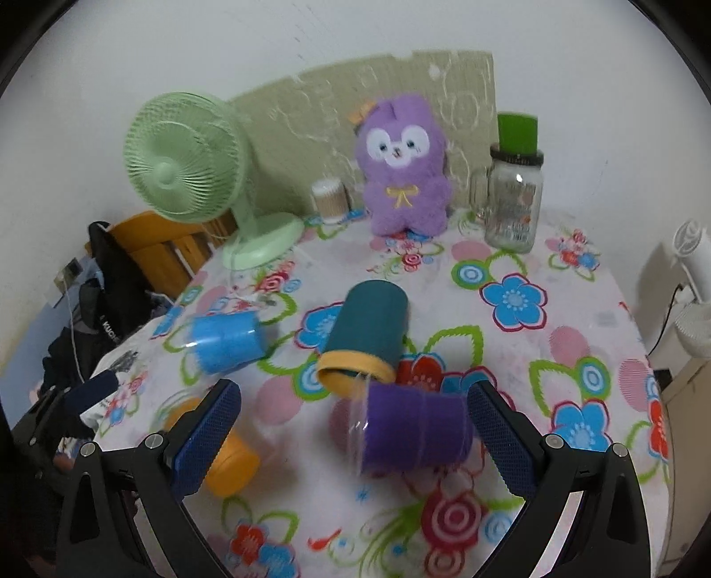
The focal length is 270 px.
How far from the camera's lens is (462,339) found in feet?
0.845

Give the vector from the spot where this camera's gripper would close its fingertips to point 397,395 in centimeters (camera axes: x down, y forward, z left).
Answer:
(1.9, 3.1, -2.6)

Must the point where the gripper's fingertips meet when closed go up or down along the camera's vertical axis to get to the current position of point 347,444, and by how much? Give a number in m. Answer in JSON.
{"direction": "down", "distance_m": 0.080}

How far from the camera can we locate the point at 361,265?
377mm

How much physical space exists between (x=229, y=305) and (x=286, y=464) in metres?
0.259

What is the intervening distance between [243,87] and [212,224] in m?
0.316

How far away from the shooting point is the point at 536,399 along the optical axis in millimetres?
192

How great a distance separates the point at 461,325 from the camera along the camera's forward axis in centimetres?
27.0

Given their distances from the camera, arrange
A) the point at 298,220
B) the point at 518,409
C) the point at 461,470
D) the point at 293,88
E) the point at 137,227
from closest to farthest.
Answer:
the point at 461,470 → the point at 518,409 → the point at 293,88 → the point at 298,220 → the point at 137,227

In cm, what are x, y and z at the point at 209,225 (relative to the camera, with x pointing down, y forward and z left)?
(-18.6, 55.7, 33.7)

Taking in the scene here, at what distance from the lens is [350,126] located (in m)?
0.393

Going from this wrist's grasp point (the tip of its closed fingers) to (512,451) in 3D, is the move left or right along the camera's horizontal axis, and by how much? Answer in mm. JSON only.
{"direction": "right", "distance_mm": 50}

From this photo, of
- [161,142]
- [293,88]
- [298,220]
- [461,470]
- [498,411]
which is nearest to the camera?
[498,411]

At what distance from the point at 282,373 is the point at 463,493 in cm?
20.8

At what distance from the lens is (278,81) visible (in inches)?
13.58

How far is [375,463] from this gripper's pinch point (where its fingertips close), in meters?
0.061

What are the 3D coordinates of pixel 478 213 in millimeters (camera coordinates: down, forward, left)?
(-155, 414, -213)

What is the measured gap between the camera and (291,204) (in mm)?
535

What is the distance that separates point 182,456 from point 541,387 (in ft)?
0.857

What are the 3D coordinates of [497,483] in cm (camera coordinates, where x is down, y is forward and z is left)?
(13.6, 15.3, -11.0)

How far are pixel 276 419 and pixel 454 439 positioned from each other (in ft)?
0.537

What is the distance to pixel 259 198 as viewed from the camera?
536 millimetres

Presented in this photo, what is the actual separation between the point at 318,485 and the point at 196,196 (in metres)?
0.373

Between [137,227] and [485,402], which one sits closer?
[485,402]

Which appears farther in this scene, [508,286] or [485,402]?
[508,286]

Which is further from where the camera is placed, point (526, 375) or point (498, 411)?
point (526, 375)

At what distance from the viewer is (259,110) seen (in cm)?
39.2
